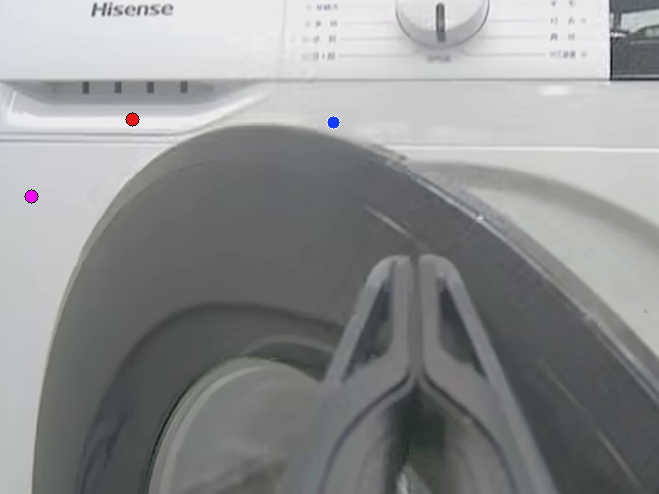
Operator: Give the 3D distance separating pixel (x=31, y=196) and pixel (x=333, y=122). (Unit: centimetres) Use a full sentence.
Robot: The Euclidean distance from pixel (x=31, y=196) to pixel (x=333, y=122) measures 19 cm.
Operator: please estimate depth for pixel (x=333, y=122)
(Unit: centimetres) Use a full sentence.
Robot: Pixel (x=333, y=122) sits 40 cm from the camera.
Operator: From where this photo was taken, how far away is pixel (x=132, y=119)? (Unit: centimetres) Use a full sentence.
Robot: The z-distance from the camera to pixel (x=132, y=119) is 44 cm.
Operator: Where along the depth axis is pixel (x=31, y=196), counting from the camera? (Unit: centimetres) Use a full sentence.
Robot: Looking through the camera, pixel (x=31, y=196) is about 46 cm away.
